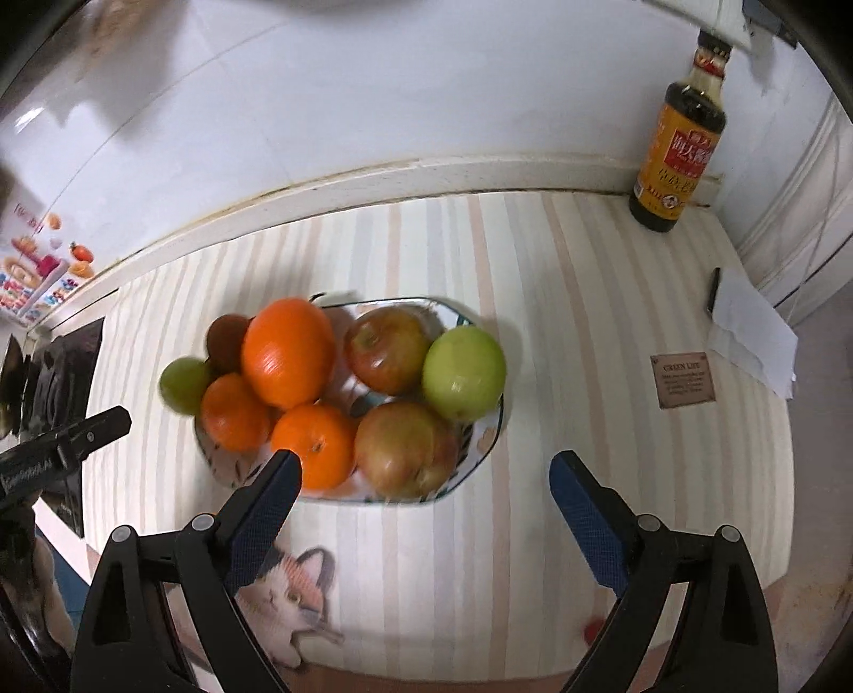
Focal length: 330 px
width of the round green apple at x=463, y=378: 5 cm
